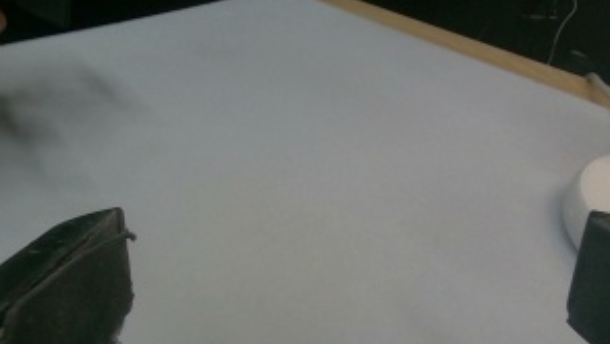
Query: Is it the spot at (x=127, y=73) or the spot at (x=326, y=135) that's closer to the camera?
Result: The spot at (x=326, y=135)
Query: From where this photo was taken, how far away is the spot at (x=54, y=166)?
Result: 31.3 centimetres
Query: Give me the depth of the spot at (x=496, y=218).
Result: 27.6 centimetres
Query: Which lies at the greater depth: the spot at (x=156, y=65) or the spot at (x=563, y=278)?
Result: The spot at (x=156, y=65)
